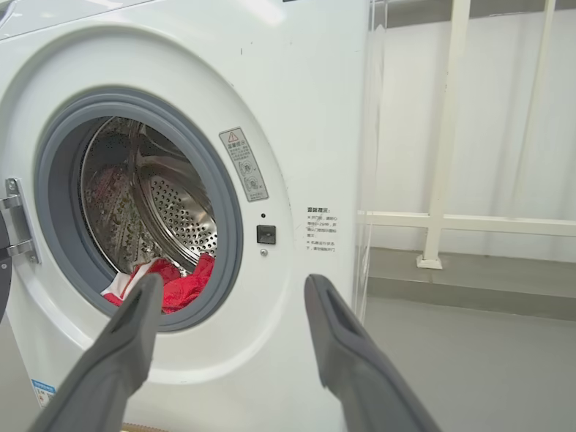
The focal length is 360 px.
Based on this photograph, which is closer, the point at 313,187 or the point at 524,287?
the point at 313,187

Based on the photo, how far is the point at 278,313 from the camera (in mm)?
427

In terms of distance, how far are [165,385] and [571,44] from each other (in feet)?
4.592

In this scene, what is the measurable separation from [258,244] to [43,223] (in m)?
0.353

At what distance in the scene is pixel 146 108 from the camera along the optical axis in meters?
0.413

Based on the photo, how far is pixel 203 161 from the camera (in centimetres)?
40.8

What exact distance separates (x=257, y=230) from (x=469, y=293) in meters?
0.994

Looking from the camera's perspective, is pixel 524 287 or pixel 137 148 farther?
pixel 524 287

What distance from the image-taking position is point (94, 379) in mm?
63

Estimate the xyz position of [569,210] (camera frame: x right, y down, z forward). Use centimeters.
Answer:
(86.6, -1.1, 126.4)

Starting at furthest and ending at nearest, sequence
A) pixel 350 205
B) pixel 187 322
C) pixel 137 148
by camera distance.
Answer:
pixel 137 148 → pixel 187 322 → pixel 350 205

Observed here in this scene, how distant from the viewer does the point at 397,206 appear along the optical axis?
1388 mm

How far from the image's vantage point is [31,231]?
1.683 feet

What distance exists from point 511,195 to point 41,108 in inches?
53.42

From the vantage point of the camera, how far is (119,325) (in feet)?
0.258

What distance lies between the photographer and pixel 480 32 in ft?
4.071

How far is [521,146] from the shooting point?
50.09 inches

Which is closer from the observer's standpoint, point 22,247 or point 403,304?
point 22,247

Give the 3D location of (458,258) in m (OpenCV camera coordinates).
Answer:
(0.605, 0.159, 1.400)

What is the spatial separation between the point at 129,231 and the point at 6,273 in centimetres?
33.3

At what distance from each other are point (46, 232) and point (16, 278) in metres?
0.120

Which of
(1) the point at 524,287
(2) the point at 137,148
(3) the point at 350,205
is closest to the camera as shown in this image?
(3) the point at 350,205

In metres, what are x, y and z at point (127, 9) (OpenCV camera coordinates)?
(-0.167, -0.217, 0.372)
